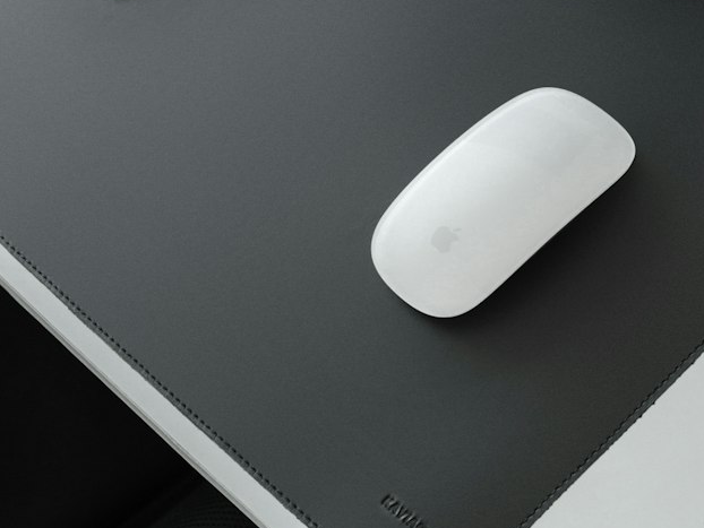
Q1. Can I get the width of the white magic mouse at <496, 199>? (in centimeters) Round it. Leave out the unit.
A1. 5

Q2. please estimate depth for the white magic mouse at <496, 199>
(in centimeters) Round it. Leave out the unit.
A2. 74

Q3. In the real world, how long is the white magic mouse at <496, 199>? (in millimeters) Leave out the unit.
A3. 112

